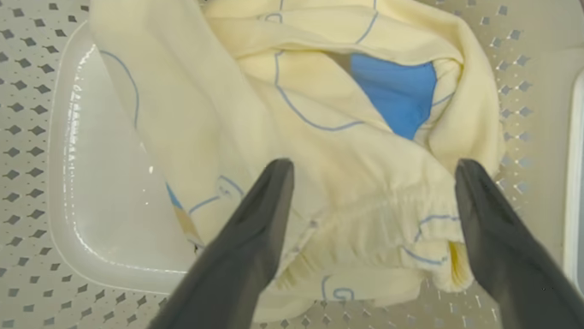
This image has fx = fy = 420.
From where the camera sits, does point [81, 230] lie nearer than point [146, 112]?
=> nope
Tell me the distance from the viewpoint to point [218, 72]. A rough figure will do.
=> Roughly 16 centimeters from the viewpoint.
Give me the depth of point [154, 120]. A rough figure will do.
=> Depth: 17 centimeters.
In this picture, how far from the camera is point [423, 14]? A rough figure will do.
=> Somewhere near 17 centimeters.
how far away is point [201, 112] from the camera in this shot
A rough figure will do.
=> 16 centimeters.
depth from camera for point [571, 215]
A rough figure will do.
=> That's 14 centimeters.
